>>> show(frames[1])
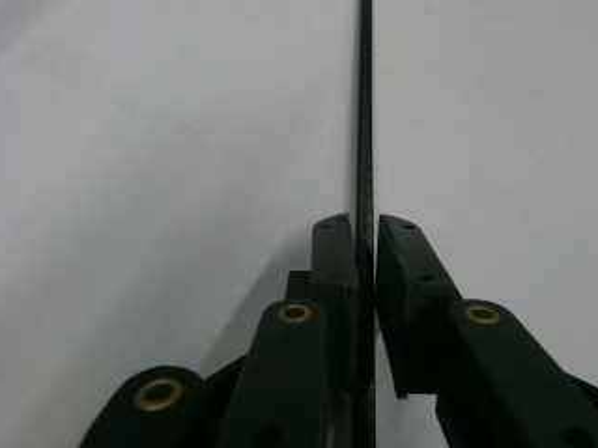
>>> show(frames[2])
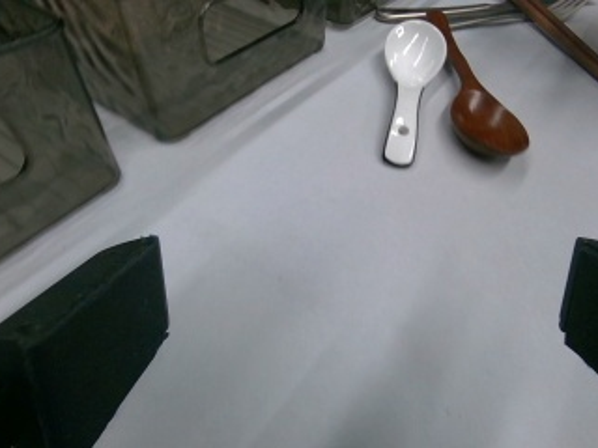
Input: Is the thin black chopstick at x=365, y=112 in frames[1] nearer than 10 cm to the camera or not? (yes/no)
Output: No.
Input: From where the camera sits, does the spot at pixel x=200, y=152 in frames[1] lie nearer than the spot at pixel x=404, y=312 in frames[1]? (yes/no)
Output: No.
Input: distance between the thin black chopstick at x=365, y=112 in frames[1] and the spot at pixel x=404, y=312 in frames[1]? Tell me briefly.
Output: Somewhere around 7.9 cm.
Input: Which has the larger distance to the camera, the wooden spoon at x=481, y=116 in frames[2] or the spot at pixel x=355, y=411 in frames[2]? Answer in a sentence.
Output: My answer is the wooden spoon at x=481, y=116 in frames[2].
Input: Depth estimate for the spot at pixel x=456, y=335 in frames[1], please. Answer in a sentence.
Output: It's about 6.3 cm away.
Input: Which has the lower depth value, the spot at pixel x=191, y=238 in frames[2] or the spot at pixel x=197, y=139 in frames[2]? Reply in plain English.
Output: The spot at pixel x=191, y=238 in frames[2], by the look of it.
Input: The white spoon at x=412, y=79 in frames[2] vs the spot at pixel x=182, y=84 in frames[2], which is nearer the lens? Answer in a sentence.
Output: The spot at pixel x=182, y=84 in frames[2] is closest.
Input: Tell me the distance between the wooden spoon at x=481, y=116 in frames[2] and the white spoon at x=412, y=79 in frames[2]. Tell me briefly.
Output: Approximately 5.5 cm.
